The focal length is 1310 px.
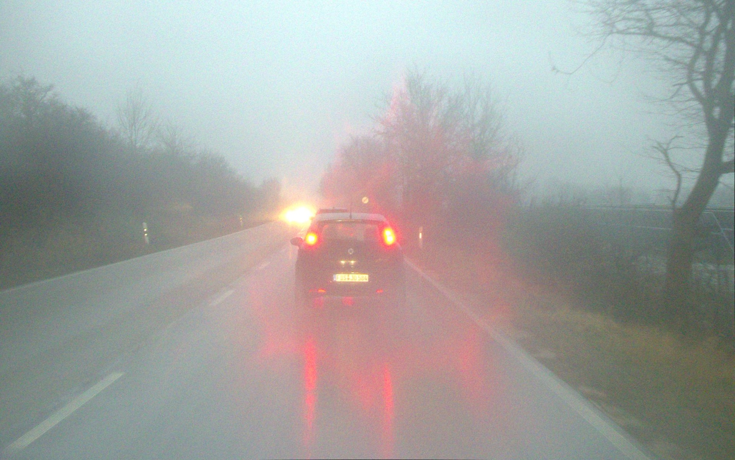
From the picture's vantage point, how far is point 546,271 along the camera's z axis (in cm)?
3618

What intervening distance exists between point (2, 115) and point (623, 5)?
77.0 feet

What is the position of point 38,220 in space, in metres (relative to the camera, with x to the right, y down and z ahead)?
(-10.74, -0.16, 43.15)

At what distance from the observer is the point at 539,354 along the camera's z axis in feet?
46.4

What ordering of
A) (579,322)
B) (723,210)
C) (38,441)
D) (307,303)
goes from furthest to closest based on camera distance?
(723,210) → (307,303) → (579,322) → (38,441)

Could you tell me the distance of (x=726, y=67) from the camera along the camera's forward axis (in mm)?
25600

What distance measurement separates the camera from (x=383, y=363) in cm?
1854

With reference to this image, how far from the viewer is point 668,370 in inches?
485

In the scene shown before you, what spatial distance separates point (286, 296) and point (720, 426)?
389 inches

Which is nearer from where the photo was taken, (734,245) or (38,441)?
(38,441)

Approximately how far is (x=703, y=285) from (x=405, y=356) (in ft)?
32.4

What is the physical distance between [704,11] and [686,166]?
3.33 meters

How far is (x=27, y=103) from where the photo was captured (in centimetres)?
4136

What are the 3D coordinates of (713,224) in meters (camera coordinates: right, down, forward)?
(7.42, -0.03, 27.91)

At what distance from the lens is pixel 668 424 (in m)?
9.38

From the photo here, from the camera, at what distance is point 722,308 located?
26.2 m

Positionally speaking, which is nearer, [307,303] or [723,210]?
[307,303]

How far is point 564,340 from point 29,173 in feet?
108

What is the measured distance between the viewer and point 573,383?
1169 cm

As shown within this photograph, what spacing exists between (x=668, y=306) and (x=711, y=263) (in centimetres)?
167

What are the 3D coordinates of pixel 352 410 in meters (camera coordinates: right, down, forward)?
(-0.18, 2.59, 18.50)

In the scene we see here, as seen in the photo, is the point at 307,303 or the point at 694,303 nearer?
the point at 307,303

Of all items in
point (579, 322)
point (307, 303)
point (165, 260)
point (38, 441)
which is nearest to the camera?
point (38, 441)
